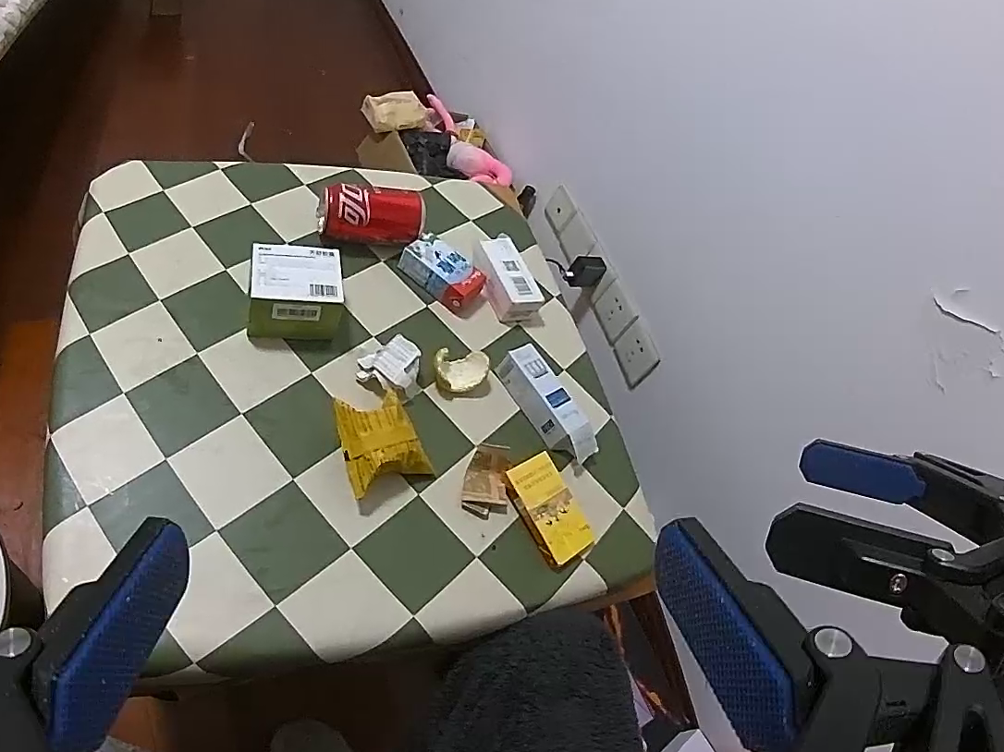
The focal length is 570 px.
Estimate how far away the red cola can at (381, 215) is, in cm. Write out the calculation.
Real span ≈ 11.6 cm
Edges: (318, 209), (424, 219)
Apparent span = √((424 - 318)² + (219 - 209)²) = 106 px
Distance = focal length · real span / apparent span = 570 · 11.6 / 106 = 62.4 cm
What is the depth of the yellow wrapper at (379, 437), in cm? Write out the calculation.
Real span ≈ 6.1 cm
Edges: (343, 450), (413, 426)
Apparent span = √((413 - 343)² + (450 - 426)²) = 74 px
Distance = focal length · real span / apparent span = 570 · 6.1 / 74 = 47.0 cm
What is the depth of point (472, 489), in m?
0.49
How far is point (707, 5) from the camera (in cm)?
70.0
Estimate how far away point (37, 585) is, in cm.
65.8
